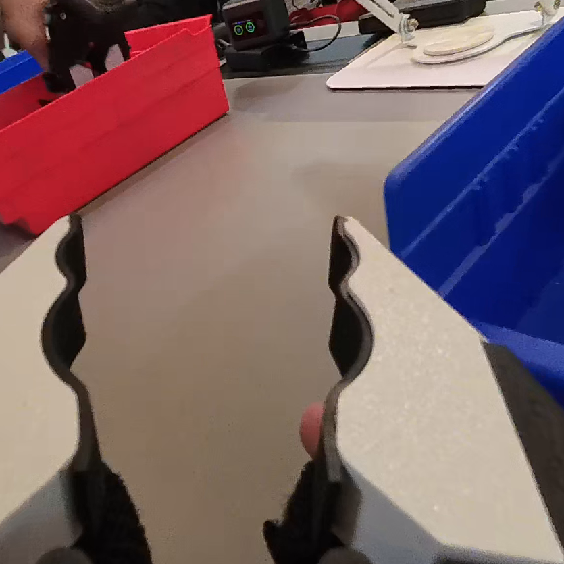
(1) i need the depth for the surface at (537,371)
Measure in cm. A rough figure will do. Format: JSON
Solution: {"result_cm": 17}
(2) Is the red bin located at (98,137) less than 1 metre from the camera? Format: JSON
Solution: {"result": true}
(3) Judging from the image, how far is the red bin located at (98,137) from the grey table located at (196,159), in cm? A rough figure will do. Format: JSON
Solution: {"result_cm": 10}
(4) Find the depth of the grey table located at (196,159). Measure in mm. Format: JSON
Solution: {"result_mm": 538}
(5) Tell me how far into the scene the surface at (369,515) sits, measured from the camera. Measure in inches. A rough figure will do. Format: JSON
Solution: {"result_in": 3}
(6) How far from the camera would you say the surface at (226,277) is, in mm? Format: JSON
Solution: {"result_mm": 352}
